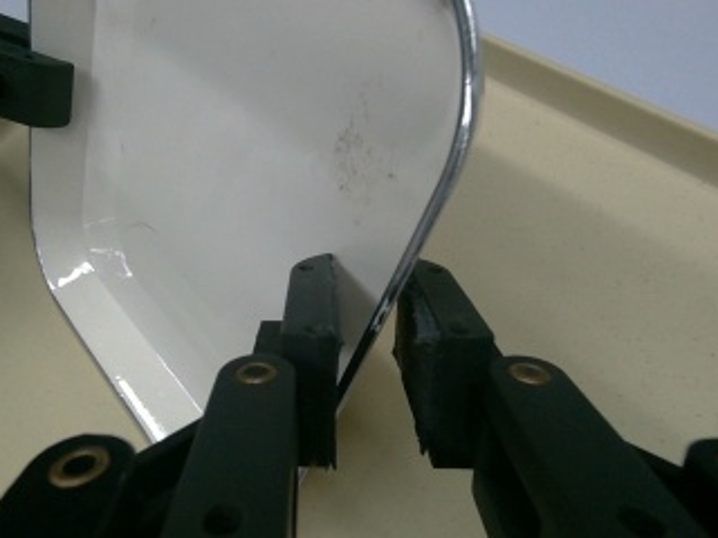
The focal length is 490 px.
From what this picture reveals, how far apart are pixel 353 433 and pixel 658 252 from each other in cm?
10.7

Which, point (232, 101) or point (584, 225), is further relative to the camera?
point (584, 225)

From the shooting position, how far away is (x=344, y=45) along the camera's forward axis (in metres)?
0.089

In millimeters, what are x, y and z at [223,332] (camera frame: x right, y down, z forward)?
(-38, 18, 133)

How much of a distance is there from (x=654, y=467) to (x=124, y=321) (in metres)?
0.152

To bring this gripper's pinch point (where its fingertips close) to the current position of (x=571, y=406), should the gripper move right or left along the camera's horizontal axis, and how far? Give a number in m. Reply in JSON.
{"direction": "right", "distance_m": 0.027}

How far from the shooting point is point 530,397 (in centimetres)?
6.7

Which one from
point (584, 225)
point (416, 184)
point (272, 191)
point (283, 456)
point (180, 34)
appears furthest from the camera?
point (584, 225)

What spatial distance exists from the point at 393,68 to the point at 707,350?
11.9 cm

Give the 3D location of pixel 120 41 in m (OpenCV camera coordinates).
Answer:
(-0.080, -0.076, 0.156)

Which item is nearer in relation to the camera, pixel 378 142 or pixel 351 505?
pixel 378 142

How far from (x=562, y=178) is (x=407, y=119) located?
0.105 meters

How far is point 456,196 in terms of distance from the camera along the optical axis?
174 mm

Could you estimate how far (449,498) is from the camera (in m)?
0.134

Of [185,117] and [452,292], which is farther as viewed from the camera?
[185,117]

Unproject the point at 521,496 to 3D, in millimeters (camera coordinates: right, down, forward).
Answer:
(21, 29, 63)

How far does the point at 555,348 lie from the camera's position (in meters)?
0.146

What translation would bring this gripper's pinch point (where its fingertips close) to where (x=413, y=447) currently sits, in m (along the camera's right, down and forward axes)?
(0.015, 0.045, 0.029)

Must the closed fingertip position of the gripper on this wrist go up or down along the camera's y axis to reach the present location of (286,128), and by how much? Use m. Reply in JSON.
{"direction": "up", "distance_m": 0.036}

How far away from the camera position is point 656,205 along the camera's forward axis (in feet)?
0.521

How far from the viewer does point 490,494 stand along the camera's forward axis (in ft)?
0.231

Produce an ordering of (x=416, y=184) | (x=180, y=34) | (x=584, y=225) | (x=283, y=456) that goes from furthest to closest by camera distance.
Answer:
(x=584, y=225)
(x=180, y=34)
(x=416, y=184)
(x=283, y=456)

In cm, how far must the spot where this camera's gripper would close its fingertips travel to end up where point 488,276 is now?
6.1

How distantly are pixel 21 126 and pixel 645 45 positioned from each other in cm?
28.6

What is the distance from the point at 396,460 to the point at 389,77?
0.105 m

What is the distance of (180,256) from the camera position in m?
0.150

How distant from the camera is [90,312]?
0.162 meters
